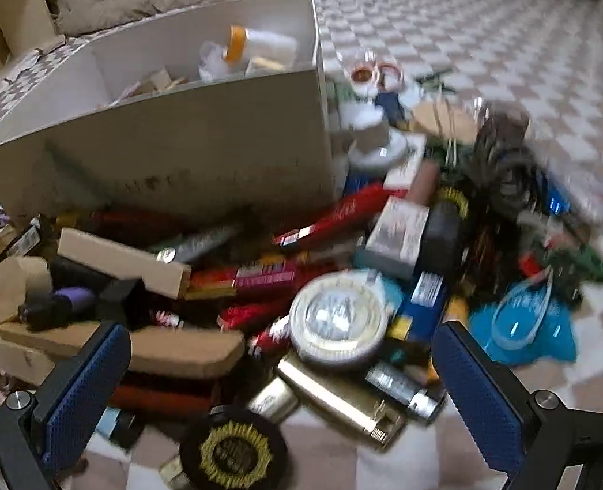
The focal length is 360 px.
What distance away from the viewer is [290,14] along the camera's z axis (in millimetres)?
351

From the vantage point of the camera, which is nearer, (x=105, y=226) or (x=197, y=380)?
(x=197, y=380)

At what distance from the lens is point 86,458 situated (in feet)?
0.495

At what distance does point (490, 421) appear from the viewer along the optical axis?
72mm

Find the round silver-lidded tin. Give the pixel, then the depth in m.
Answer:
(338, 320), 0.178 m

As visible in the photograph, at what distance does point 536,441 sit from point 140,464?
183 mm

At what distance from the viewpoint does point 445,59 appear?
41.7cm

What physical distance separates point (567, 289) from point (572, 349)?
35mm

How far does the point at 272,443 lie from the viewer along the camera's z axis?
140 millimetres

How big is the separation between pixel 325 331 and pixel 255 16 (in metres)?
0.363

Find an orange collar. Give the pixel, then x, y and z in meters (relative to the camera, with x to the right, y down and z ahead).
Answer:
[236,44], at (-0.068, -0.215, 0.333)

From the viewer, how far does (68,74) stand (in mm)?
332

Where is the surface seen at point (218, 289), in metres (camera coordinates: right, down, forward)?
(-0.048, 0.026, 0.200)

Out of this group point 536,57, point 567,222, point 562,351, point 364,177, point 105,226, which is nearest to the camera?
point 562,351

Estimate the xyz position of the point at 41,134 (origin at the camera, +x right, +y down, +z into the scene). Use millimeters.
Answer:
(-179, -74, 188)

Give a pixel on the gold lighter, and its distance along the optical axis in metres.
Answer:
(343, 401), 0.164 metres

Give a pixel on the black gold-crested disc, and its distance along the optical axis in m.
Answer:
(234,455), 0.134 m

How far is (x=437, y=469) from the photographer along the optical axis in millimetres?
135

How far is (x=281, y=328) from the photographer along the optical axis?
19.9cm

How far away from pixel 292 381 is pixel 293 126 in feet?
0.458

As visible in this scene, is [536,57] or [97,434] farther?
[536,57]
